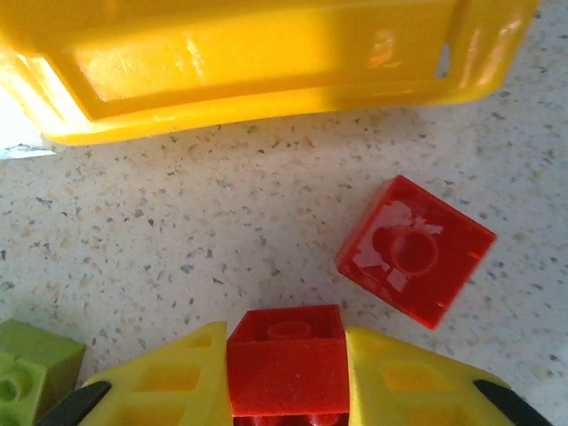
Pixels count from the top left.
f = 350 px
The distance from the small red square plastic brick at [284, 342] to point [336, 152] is 6.8 cm.
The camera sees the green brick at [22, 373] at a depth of 10.9 cm.
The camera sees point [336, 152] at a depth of 11.9 cm.
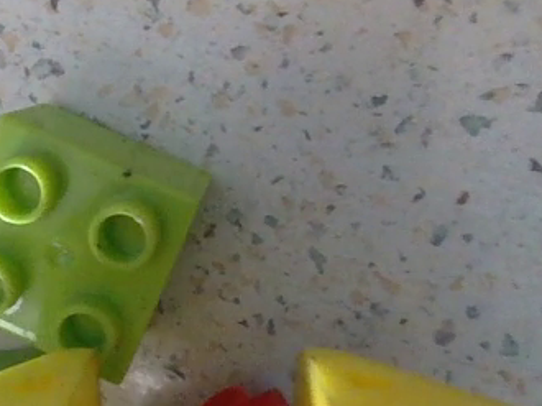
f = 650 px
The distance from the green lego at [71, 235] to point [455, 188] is 6.0 cm.
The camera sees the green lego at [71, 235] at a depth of 9.2 cm.
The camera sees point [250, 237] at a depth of 11.0 cm.
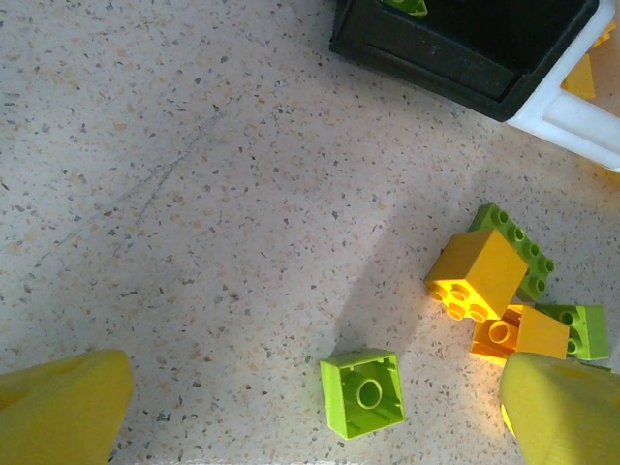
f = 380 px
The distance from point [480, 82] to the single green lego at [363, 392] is 17.2 cm.
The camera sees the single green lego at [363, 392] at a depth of 17.5 cm.
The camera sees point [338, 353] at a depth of 19.1 cm.
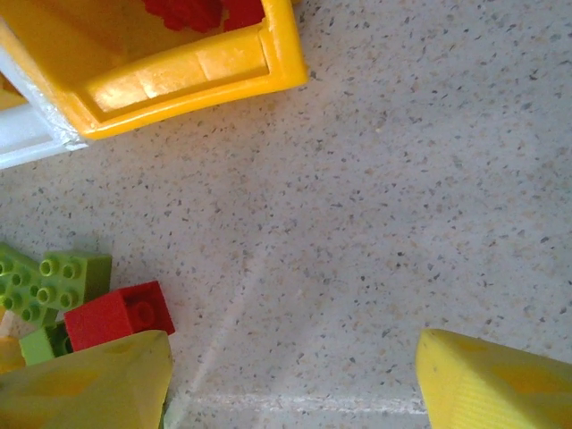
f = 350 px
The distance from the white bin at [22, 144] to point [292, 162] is 14.6 cm.
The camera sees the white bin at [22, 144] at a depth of 18.7 cm.
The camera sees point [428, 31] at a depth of 16.5 cm.
